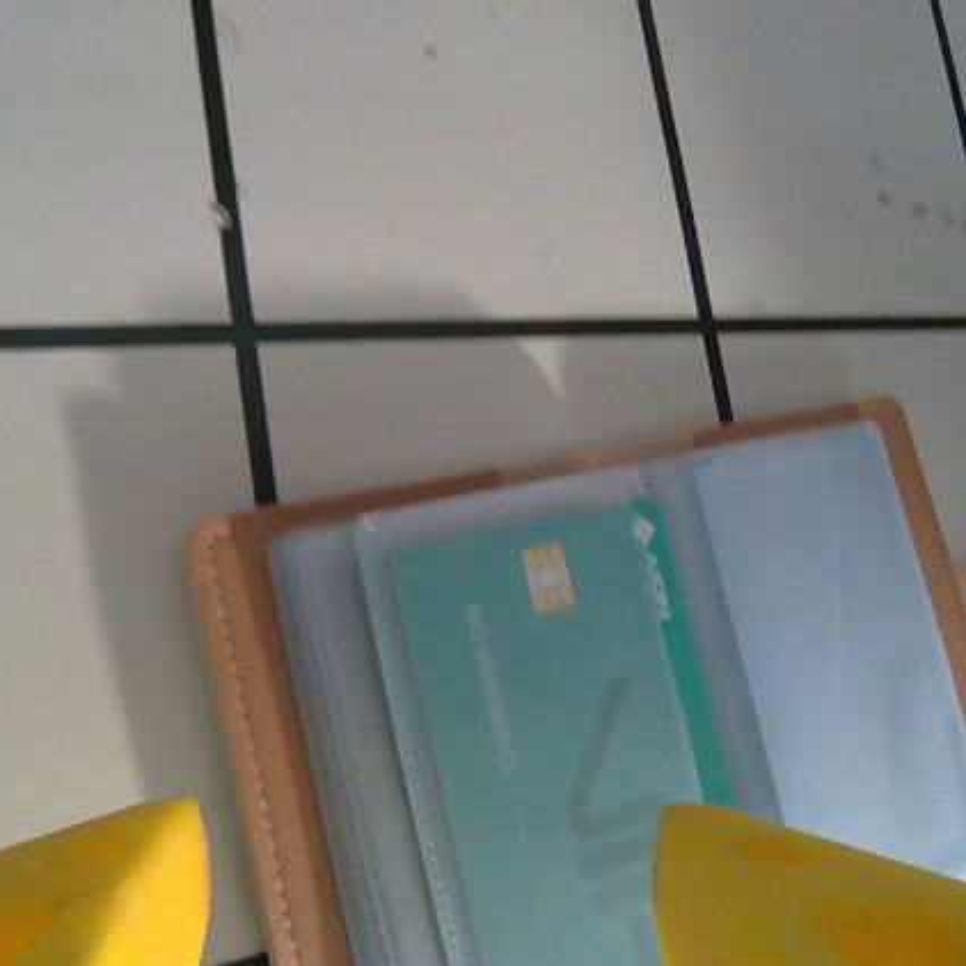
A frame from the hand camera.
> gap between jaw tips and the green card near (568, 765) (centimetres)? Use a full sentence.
Right now, the green card near (568, 765) is 6.3 centimetres from the gripper tips.
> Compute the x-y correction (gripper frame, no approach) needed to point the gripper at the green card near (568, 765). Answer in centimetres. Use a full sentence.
To center the green card near (568, 765) on the tool axis, the gripper moves 2.4 centimetres right and 3.2 centimetres down.
